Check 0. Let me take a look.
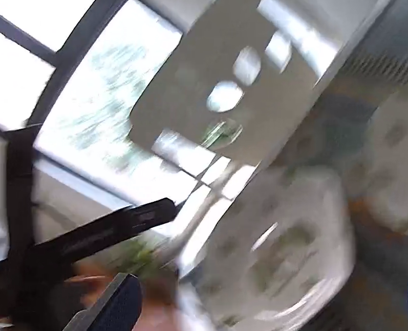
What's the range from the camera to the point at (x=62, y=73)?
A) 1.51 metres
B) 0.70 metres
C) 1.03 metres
A

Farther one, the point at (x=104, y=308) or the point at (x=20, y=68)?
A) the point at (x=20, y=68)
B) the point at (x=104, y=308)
A

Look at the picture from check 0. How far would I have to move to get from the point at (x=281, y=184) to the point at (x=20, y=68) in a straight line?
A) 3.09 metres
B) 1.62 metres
B

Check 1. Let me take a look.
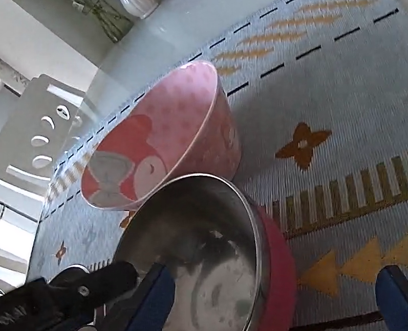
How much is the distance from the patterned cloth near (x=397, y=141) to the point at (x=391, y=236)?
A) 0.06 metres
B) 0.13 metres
A

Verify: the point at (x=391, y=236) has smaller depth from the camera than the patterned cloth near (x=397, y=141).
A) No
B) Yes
B

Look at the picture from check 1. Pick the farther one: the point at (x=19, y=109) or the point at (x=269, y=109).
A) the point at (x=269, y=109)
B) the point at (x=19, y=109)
B

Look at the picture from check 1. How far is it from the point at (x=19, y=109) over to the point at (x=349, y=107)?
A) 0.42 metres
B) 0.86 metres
B

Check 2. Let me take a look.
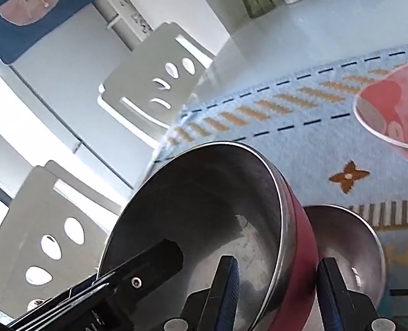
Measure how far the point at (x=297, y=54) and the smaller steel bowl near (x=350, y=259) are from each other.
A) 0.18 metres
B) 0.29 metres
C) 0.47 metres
C

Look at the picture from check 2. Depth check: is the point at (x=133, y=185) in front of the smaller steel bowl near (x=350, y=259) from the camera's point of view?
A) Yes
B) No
B

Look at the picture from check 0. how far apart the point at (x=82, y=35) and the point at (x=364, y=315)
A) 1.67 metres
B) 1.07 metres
A

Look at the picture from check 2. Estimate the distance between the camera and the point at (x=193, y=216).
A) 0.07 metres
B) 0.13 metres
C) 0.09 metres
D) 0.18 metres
D

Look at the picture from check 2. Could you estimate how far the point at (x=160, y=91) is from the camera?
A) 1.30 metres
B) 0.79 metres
B

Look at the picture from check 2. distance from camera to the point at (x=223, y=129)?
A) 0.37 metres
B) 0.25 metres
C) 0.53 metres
C

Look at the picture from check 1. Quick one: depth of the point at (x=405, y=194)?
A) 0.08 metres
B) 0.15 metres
B

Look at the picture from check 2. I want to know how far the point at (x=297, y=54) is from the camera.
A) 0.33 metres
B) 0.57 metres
B

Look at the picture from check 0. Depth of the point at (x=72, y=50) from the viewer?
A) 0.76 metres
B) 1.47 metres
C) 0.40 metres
B

